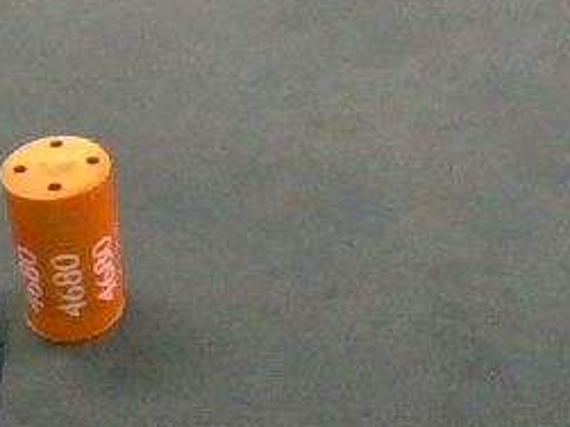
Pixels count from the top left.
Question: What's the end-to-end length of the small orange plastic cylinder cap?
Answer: about 0.090 m

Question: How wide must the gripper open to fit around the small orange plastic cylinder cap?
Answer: about 0.041 m

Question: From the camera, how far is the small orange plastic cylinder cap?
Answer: about 0.368 m

